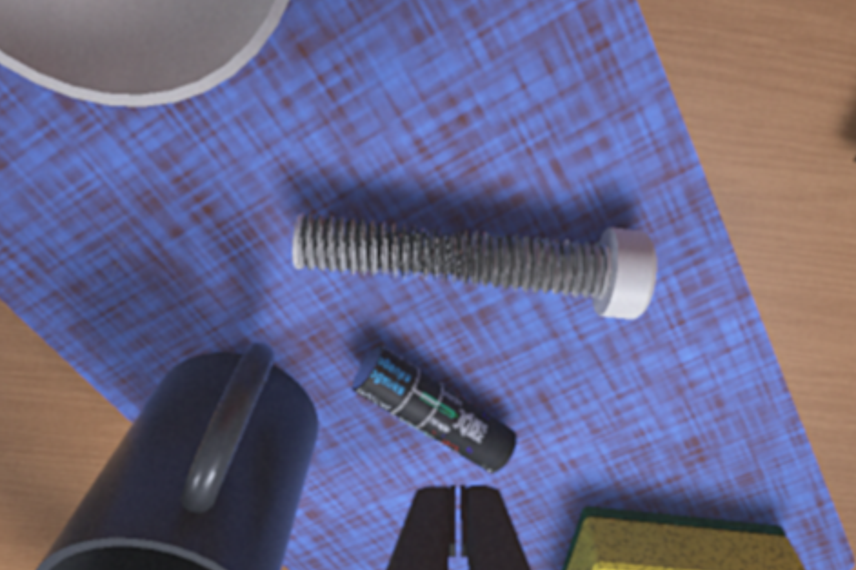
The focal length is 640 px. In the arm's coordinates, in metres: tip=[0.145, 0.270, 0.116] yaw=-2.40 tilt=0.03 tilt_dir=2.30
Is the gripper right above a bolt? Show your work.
Bolt: pixel (489, 260)
Going straight down, the gripper lands at: (456, 279)
Error right in the image ≈ 0.011 m
Error up in the image ≈ 0.006 m
Image right, in the arm's axes = (cos(yaw), sin(yaw)) = (cos(-2.40), sin(-2.40)) = (-0.737, -0.675)
Image up, in the arm's axes = (-sin(yaw), cos(yaw)) = (0.675, -0.737)
Move = error right · image right + error up · image up = 0.011 · (-0.737, -0.675) + 0.006 · (0.675, -0.737) = (-0.004, -0.012) m
Goal = tip + move = (0.145, 0.270) + (-0.004, -0.012) = (0.141, 0.258) m
Length of the move = √((-0.004)² + (-0.012)²) = 0.013 m
Lined up (within 0.02 m)? 0.013 < 0.02, so yes
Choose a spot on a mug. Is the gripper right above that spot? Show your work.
Mug: pixel (151, 507)
Going straight down, the gripper lands at: (456, 279)
Error right in the image ≈ -0.091 m
Error up in the image ≈ -0.045 m
Image right, in the arm's axes = (cos(yaw), sin(yaw)) = (cos(-2.40), sin(-2.40)) = (-0.737, -0.675)
Image up, in the arm's axes = (-sin(yaw), cos(yaw)) = (0.675, -0.737)
Move = error right · image right + error up · image up = -0.091 · (-0.737, -0.675) + (-0.045) · (0.675, -0.737) = (0.037, 0.095) m
Goal = tip + move = (0.145, 0.270) + (0.037, 0.095) = (0.182, 0.365) m
Length of the move = √(0.037² + 0.095²) = 0.102 m
Lined up (within 0.02 m)? 0.102 ≥ 0.02, so no
